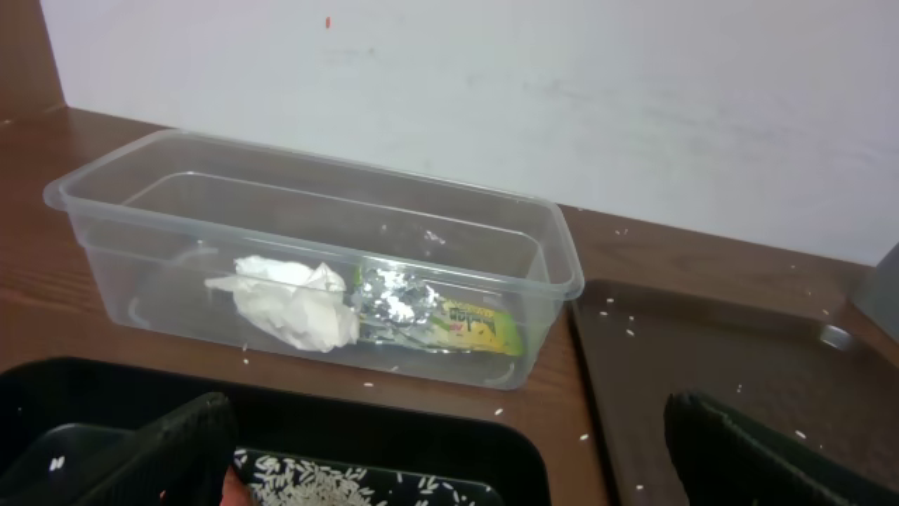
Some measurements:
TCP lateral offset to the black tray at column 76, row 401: Left by 0.197 m.
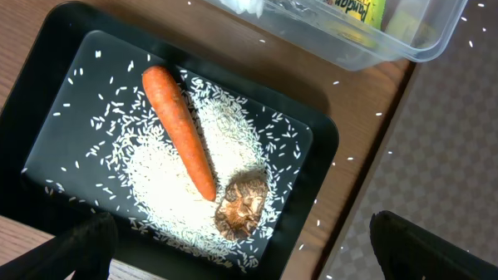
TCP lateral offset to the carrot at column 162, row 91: Left by 0.072 m.
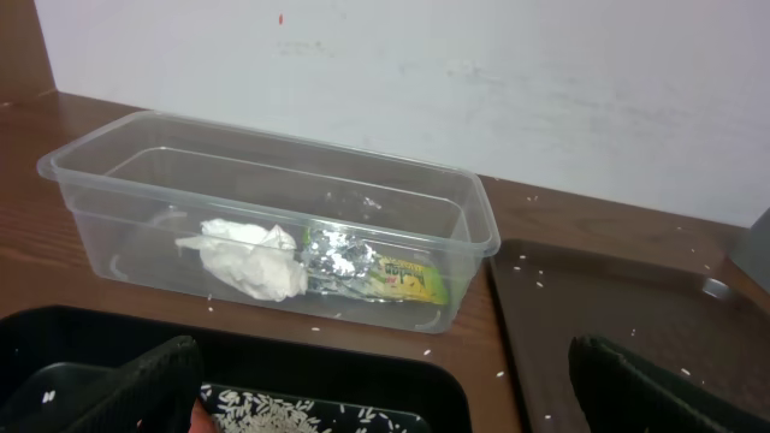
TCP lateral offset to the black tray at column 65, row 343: Left by 0.197 m.
